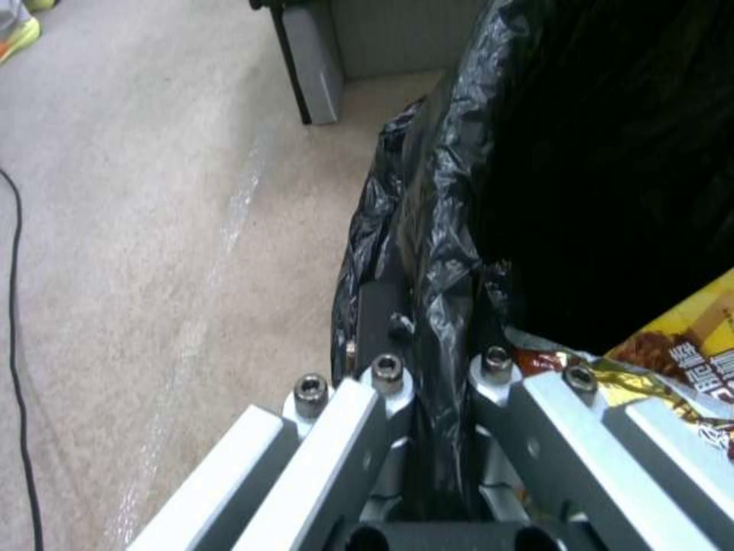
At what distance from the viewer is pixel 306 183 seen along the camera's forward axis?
58.7 centimetres

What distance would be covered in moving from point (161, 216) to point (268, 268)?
24.5cm

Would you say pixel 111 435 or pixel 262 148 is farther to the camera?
pixel 262 148

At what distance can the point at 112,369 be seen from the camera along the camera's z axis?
19.10 inches

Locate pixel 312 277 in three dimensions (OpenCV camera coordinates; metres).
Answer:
(-0.071, -0.002, 0.491)

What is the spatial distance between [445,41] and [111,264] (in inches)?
24.58

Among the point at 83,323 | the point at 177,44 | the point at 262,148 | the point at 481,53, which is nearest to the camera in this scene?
the point at 481,53

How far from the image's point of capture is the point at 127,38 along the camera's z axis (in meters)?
1.048

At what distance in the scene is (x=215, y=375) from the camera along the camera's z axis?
448mm

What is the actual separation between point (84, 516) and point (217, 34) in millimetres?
865

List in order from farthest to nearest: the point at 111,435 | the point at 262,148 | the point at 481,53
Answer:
1. the point at 262,148
2. the point at 111,435
3. the point at 481,53

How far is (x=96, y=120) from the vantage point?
83.9 centimetres

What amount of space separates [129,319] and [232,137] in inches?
12.20

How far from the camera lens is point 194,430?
1.374 ft

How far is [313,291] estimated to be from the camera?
480mm

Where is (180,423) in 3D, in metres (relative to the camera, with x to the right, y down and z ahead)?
(-0.216, 0.126, 0.427)

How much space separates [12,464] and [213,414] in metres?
0.263

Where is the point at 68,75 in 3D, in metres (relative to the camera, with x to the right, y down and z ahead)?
(-0.815, -0.419, 0.996)

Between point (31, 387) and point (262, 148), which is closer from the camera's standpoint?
point (31, 387)

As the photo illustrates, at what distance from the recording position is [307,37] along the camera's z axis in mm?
551

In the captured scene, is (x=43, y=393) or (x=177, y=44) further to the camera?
(x=177, y=44)

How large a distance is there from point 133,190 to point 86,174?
0.486 feet

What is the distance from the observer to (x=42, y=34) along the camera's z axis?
1202 millimetres
